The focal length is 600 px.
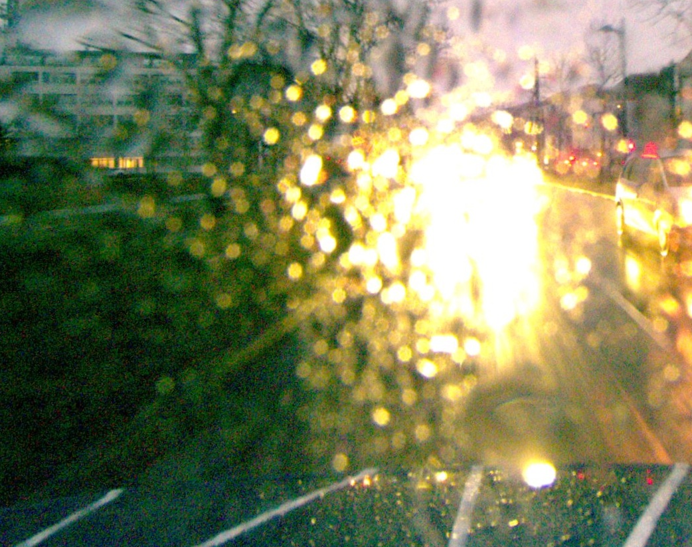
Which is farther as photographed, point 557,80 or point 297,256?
point 557,80

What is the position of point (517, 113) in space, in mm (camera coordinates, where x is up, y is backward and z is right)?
(14192, -51598, 15532)

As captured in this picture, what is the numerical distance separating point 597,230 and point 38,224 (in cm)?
1384

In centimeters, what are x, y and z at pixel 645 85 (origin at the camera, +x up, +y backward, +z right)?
(1404, -4141, 2306)

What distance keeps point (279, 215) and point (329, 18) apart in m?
8.19

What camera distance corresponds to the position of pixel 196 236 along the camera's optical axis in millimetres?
13393

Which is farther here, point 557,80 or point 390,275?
point 557,80

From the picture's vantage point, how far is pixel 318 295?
7.47 m

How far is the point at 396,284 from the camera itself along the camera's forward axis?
8475mm

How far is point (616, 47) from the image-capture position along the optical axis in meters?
22.1

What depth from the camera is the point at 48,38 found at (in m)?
12.7

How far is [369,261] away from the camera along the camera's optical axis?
1004cm

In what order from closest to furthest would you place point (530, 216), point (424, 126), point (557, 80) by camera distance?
point (530, 216)
point (557, 80)
point (424, 126)

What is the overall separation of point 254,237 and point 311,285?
5284mm

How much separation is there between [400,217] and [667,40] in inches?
362

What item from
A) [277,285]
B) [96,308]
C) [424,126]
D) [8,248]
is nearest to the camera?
[96,308]

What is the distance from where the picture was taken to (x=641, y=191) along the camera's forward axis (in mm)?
9003

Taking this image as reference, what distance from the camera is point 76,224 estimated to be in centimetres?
1703

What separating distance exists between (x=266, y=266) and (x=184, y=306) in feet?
7.68

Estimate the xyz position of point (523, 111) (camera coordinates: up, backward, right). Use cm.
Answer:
(1204, -4312, 1354)

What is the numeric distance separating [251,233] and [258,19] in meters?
4.89

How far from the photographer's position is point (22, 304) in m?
7.95

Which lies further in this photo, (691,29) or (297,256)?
(691,29)
